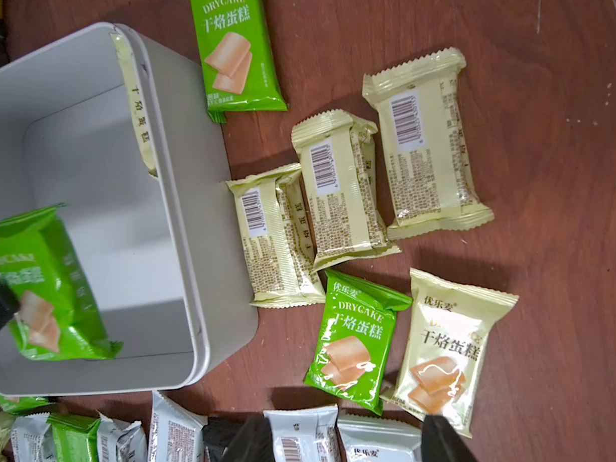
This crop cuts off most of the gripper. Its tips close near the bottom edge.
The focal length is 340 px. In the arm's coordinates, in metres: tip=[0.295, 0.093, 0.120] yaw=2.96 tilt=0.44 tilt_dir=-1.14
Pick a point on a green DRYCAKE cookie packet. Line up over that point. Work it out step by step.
Green DRYCAKE cookie packet: at (21, 250)
Where the gripper would land: (403, 318)
Gap right in the picture: about -0.180 m
Gap up in the picture: about 0.041 m
Picture right, in the arm's axes = (cos(yaw), sin(yaw)) = (cos(2.96), sin(2.96)) = (-0.984, 0.181)
Picture up, in the arm's axes = (-sin(yaw), cos(yaw)) = (-0.181, -0.984)
Move = gap right * picture right + gap up * picture up = -0.180 * (-0.984, 0.181) + 0.041 * (-0.181, -0.984) = (0.170, -0.073) m
Target = tip + move = (0.295, 0.093) + (0.170, -0.073) = (0.465, 0.020) m
Length of the move = sqrt(0.170^2 + (-0.073)^2) = 0.185 m
Lined up before the move (within 0.02 m)? 0.185 >= 0.02, so no
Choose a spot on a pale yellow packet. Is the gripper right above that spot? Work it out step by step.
Pale yellow packet: at (413, 93)
Where the gripper would land: (403, 318)
Gap right in the picture: about 0.005 m
Gap up in the picture: about 0.116 m
Picture right, in the arm's axes = (cos(yaw), sin(yaw)) = (cos(2.96), sin(2.96)) = (-0.984, 0.181)
Picture up, in the arm's axes = (-sin(yaw), cos(yaw)) = (-0.181, -0.984)
Move = gap right * picture right + gap up * picture up = 0.005 * (-0.984, 0.181) + 0.116 * (-0.181, -0.984) = (-0.026, -0.113) m
Target = tip + move = (0.295, 0.093) + (-0.026, -0.113) = (0.269, -0.020) m
Length of the move = sqrt((-0.026)^2 + (-0.113)^2) = 0.116 m
Lined up (within 0.02 m)? 0.116 >= 0.02, so no
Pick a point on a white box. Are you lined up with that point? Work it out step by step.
White box: at (28, 141)
Where the gripper would land: (403, 318)
Gap right in the picture: about -0.298 m
Gap up in the picture: about 0.109 m
Picture right, in the arm's axes = (cos(yaw), sin(yaw)) = (cos(2.96), sin(2.96)) = (-0.984, 0.181)
Picture up, in the arm's axes = (-sin(yaw), cos(yaw)) = (-0.181, -0.984)
Move = gap right * picture right + gap up * picture up = -0.298 * (-0.984, 0.181) + 0.109 * (-0.181, -0.984) = (0.274, -0.161) m
Target = tip + move = (0.295, 0.093) + (0.274, -0.161) = (0.569, -0.068) m
Length of the move = sqrt(0.274^2 + (-0.161)^2) = 0.318 m
Lined up (within 0.02 m)? 0.318 >= 0.02, so no
